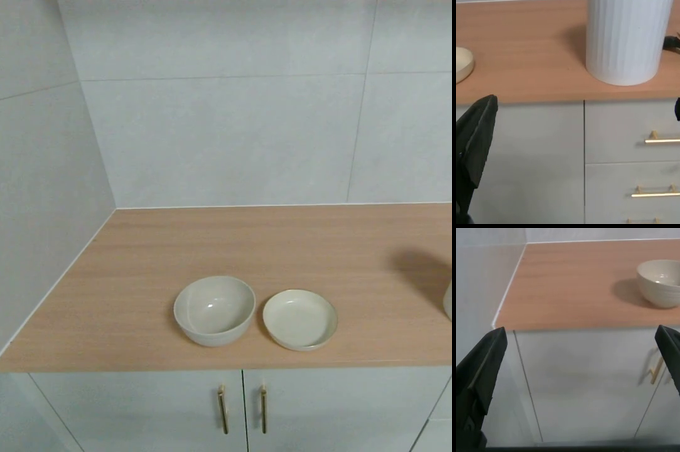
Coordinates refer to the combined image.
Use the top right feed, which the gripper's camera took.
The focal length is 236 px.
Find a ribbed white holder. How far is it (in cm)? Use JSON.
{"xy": [630, 25], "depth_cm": 35.0}
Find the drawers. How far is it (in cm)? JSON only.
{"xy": [659, 168], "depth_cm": 57.8}
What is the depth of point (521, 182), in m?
0.620
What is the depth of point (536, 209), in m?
0.719
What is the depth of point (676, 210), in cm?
72.5
